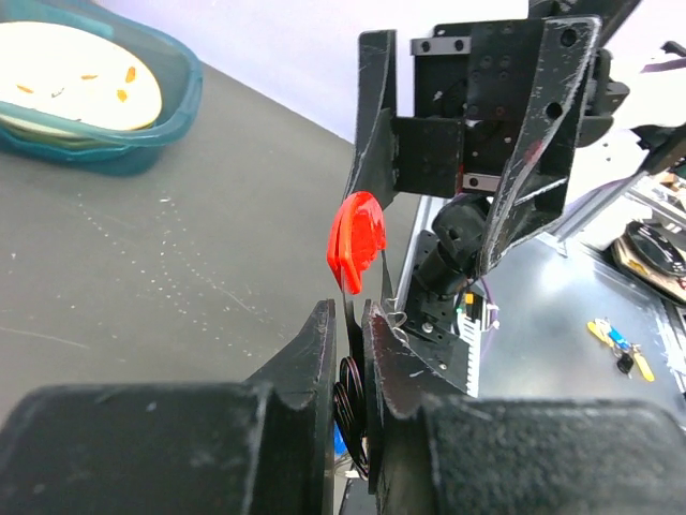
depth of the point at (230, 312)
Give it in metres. Around 0.444 m
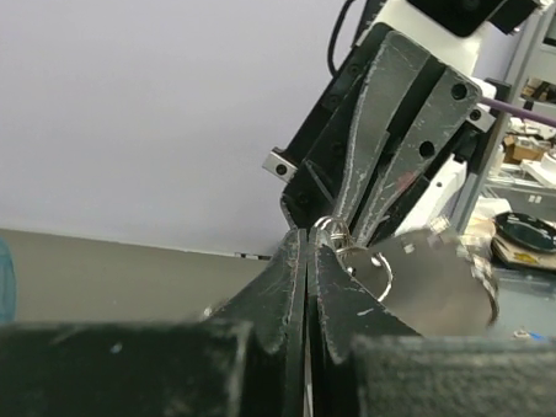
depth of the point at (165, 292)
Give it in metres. Around 0.696 m
